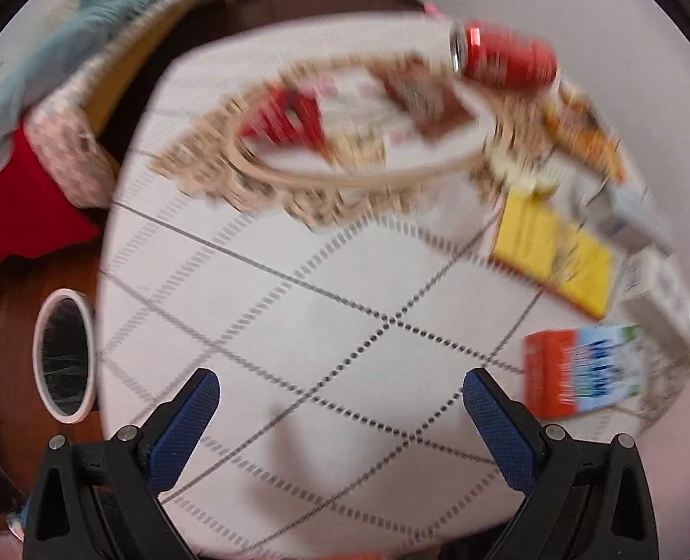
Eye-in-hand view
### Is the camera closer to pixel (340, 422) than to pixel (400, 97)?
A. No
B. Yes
B. Yes

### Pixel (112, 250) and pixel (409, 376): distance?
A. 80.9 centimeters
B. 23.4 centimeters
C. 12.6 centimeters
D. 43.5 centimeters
B. 23.4 centimeters

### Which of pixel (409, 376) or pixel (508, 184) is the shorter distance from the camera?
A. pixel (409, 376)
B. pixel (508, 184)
A. pixel (409, 376)

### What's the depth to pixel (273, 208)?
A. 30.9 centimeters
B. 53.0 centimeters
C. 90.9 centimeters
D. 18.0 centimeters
D. 18.0 centimeters

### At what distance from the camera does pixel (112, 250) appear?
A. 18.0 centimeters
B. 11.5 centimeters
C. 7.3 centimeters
A. 18.0 centimeters

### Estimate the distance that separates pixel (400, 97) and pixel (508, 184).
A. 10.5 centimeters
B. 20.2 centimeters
A. 10.5 centimeters

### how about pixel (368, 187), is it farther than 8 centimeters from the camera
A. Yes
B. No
A. Yes

